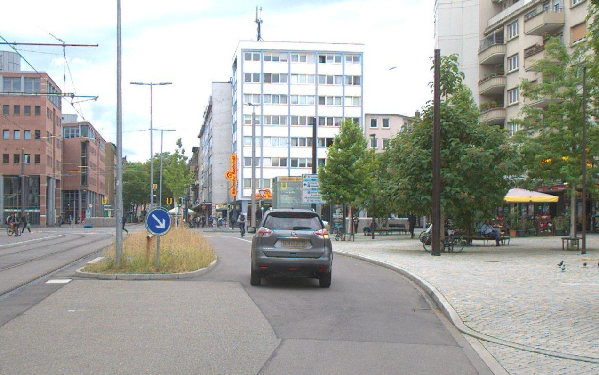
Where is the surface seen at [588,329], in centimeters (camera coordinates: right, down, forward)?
(388, 182, 1037)

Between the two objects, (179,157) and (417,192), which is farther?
(179,157)

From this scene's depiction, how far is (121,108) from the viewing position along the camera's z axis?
1893 cm

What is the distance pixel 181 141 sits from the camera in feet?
158

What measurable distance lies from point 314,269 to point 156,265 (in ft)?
16.3

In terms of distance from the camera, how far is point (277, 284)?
57.2 ft

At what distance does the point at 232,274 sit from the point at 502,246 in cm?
1921

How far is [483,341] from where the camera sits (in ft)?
32.2

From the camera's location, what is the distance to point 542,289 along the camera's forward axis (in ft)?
51.8

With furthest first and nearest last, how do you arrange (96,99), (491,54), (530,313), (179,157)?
1. (491,54)
2. (179,157)
3. (96,99)
4. (530,313)

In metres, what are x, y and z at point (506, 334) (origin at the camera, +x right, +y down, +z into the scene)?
(2.75, 1.86, 10.19)

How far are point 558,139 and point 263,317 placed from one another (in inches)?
965

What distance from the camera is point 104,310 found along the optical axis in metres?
11.9

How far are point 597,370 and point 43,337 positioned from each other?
630cm

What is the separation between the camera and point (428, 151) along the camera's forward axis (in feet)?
106

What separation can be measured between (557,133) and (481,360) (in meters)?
27.2

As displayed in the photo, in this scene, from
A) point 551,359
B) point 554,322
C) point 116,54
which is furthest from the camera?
point 116,54

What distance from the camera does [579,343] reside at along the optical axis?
9.42m

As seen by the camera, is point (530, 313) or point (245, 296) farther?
point (245, 296)

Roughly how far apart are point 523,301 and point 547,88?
2127cm

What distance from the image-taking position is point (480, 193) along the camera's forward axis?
106 ft

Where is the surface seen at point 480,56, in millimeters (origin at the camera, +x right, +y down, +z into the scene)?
(16937, -11645, 72563)

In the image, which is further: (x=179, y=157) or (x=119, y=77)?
(x=179, y=157)
